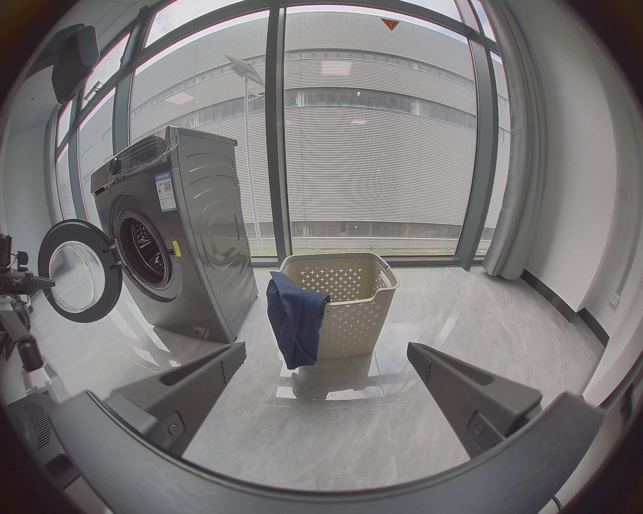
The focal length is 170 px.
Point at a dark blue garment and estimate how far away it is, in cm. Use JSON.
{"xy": [295, 321], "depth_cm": 43.8}
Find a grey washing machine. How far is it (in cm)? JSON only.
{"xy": [180, 227], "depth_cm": 41.5}
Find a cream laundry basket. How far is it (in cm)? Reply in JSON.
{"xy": [362, 314], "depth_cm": 52.2}
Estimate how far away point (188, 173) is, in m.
0.405
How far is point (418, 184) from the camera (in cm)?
108.5
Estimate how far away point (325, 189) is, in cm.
112.0
